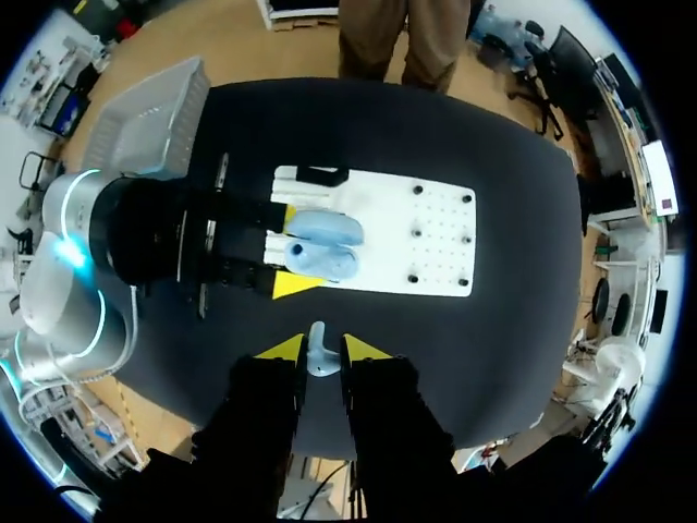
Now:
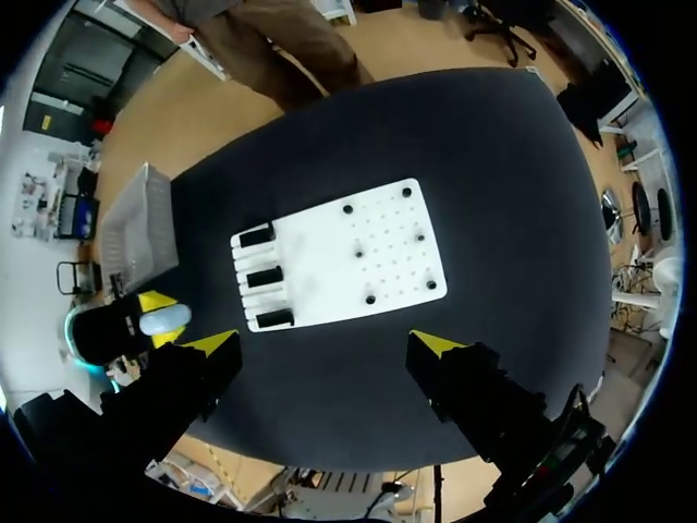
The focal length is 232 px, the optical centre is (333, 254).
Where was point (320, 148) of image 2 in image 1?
[403, 127]
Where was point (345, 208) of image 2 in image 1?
[416, 188]
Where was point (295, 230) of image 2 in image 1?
[360, 187]
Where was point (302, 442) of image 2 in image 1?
hidden
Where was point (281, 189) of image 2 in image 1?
[354, 143]
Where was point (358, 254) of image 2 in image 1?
[415, 233]
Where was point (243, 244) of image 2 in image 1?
[298, 178]
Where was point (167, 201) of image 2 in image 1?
[200, 104]
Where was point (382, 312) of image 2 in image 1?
[417, 294]
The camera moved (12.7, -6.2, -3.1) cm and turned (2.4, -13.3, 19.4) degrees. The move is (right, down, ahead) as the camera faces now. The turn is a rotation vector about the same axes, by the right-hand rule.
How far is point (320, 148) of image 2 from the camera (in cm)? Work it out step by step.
Same point in image 1: (403, 127)
Lens distortion: too large to triangulate
Depth ≈ 32.4 cm
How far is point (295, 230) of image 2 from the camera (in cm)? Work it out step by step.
Same point in image 1: (360, 187)
Lens distortion: small
Corrected for the turn = (360, 187) rotated by (-2.4, 13.3, -19.4) degrees = (392, 180)
Parallax in x = 392 − 295 = 97 px
Pixels from centre = 392 − 333 = 59 px
Depth = (focal length × move right − pixels from centre × move ahead) ÷ parallax = (232 × 12.7 − 59 × (-3.1)) ÷ 97 = (2946.4 − (-182.9)) ÷ 97 = 3129.3 ÷ 97 = 32.3 cm
